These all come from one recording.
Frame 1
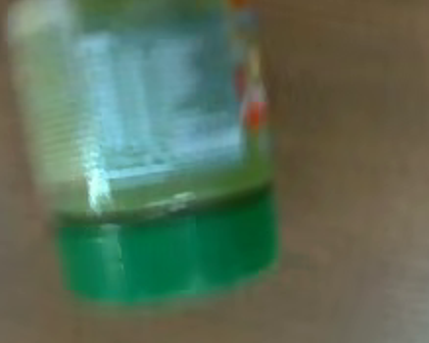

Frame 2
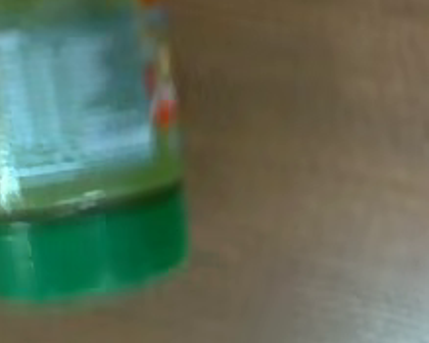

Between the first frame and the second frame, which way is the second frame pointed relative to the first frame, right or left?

Right.

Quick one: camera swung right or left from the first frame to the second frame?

Right.

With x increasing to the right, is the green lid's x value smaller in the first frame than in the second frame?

No.

